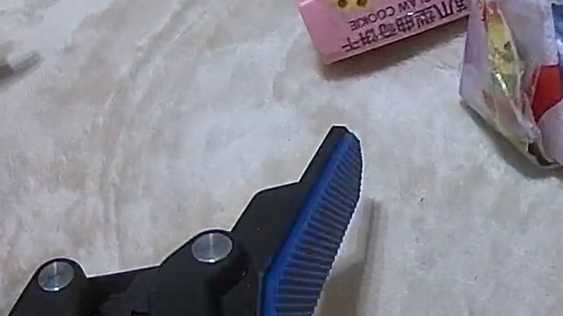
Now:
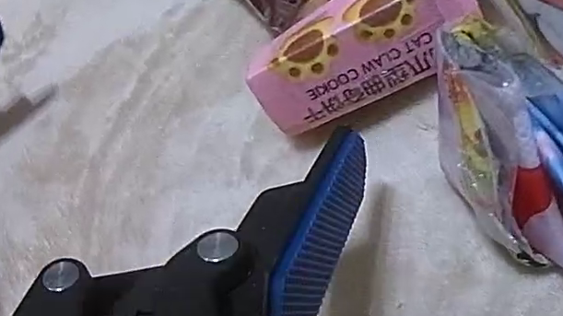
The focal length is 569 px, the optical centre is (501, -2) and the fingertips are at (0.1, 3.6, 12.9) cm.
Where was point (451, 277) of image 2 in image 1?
[465, 179]
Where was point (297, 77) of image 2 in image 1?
[343, 8]
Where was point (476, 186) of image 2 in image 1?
[503, 87]
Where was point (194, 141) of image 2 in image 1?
[228, 69]
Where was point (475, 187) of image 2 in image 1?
[501, 88]
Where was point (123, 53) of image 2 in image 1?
out of view
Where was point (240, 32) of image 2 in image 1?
out of view
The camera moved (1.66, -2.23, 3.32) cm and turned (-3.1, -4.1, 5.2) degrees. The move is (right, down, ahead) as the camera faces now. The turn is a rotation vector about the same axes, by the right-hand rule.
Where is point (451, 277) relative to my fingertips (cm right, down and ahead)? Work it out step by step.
Match in image 1: (465, 179)
Lens distortion: too large to triangulate
Estimated depth ≈ 11.6 cm
Right of the camera ≈ -1.1 cm
Down from the camera ≈ 6.3 cm
Offset = (right, down, depth) - fingertips = (-1.1, 6.3, 11.6) - (0.1, 3.6, 12.9) = (-1.2, 2.7, -1.3) cm
Is that point where the fingertips would close? no
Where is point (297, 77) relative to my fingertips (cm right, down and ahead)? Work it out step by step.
Match in image 1: (343, 8)
Lens distortion: too large to triangulate
Estimated depth ≈ 13.9 cm
Right of the camera ≈ -5.3 cm
Down from the camera ≈ 2.1 cm
Offset = (right, down, depth) - fingertips = (-5.3, 2.1, 13.9) - (0.1, 3.6, 12.9) = (-5.4, -1.5, 1.0) cm
Is that point where the fingertips would close? no
